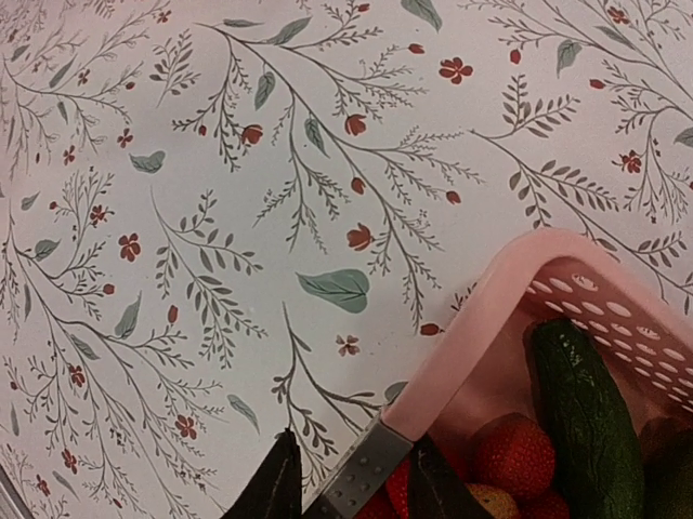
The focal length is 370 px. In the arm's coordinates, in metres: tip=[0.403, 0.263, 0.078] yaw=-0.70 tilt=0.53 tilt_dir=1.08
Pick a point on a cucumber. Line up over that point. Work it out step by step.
Cucumber: at (585, 411)
Going straight down, the gripper lands at: (352, 445)
Error right in the picture ≈ 0.088 m
Error up in the picture ≈ -0.010 m (measured in the arm's xy plane; from this camera angle, the point appears above the landing spot)
Picture right, in the arm's axes = (cos(yaw), sin(yaw)) = (cos(-0.70), sin(-0.70)) = (0.765, -0.644)
Picture up, in the arm's axes = (-sin(yaw), cos(yaw)) = (0.644, 0.765)
Move = error right · picture right + error up · picture up = 0.088 · (0.765, -0.644) + (-0.010) · (0.644, 0.765) = (0.061, -0.064) m
Goal = tip + move = (0.403, 0.263) + (0.061, -0.064) = (0.464, 0.199) m
Distance to move = √(0.061² + (-0.064)²) = 0.088 m
Already lined up (within 0.02 m)? 0.088 ≥ 0.02, so no
